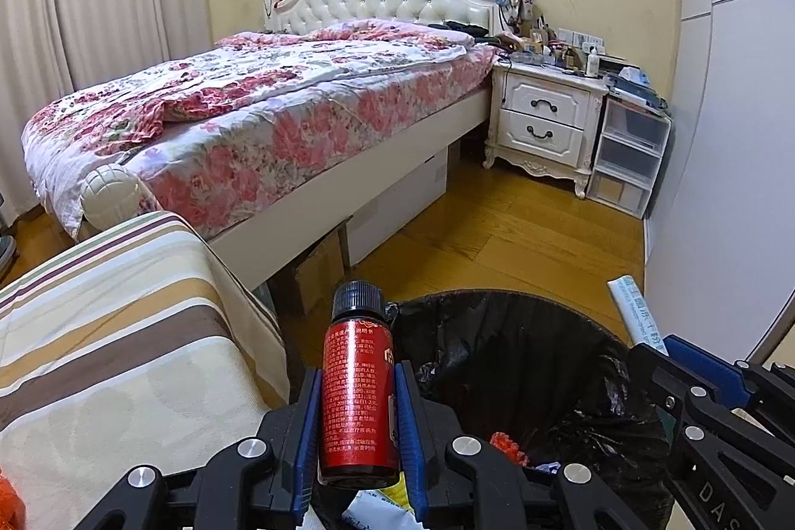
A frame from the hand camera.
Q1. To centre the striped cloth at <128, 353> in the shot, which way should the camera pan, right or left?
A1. Left

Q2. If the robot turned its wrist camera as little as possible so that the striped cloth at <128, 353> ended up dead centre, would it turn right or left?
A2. Left

